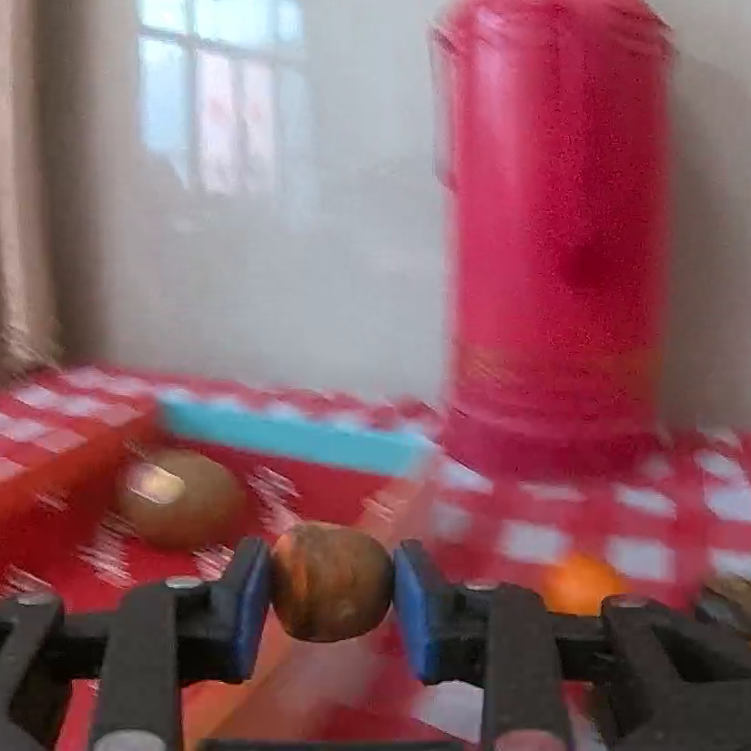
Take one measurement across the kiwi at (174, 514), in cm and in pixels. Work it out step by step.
Physical size ≈ 5.2 cm
Edges: (157, 547), (207, 457)
Size in the image = sqrt((207 - 157)^2 + (547 - 457)^2) = 103 px
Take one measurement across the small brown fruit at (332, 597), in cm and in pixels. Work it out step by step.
Physical size ≈ 2.2 cm
Edges: (332, 523), (332, 643)
Size in the image = 643 - 523 = 120 px
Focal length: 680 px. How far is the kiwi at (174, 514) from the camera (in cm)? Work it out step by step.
Distance from the camera = focal length * physical size / size in the image = 680 * 5.2 / 103 = 34.3 cm
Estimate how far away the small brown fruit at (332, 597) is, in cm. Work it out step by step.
Distance from the camera = focal length * physical size / size in the image = 680 * 2.2 / 120 = 12.5 cm
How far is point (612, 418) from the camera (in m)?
0.389
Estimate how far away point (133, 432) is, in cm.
37.0
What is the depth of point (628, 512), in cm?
35.8
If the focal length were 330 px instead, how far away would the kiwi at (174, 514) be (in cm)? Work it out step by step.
Distance from the camera = focal length * physical size / size in the image = 330 * 5.2 / 103 = 16.7 cm
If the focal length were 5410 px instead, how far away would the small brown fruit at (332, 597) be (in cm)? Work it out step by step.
Distance from the camera = focal length * physical size / size in the image = 5410 * 2.2 / 120 = 99.2 cm
